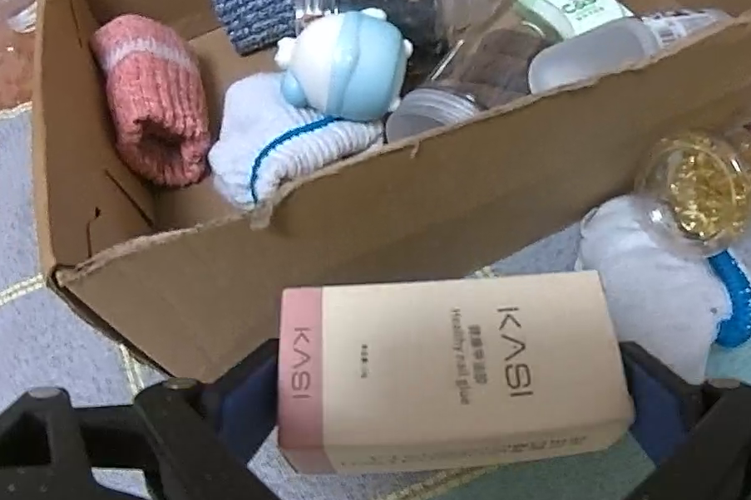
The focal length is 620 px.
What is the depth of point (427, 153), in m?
0.162
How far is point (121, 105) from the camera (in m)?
0.236
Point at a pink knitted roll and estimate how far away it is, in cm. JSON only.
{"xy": [153, 79], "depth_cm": 24.5}
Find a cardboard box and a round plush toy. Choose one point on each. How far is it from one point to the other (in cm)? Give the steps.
Cardboard box: pixel (176, 274), depth ~ 15.7 cm
Round plush toy: pixel (343, 67), depth ~ 23.4 cm
Gap in the image plane ~ 7.9 cm
Depth gap = 23.4 - 15.7 = 7.7 cm
Total distance = sqrt(gap in the image plane**2 + depth gap**2) = sqrt(7.9**2 + 7.7**2) = 11.0 cm
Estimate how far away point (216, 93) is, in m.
0.313
